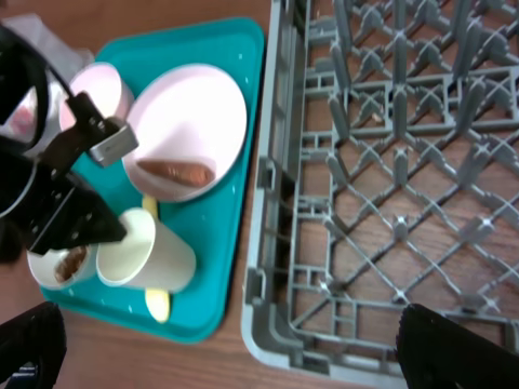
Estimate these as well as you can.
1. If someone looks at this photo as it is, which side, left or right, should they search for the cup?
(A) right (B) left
B
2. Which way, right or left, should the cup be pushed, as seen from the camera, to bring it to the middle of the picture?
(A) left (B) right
B
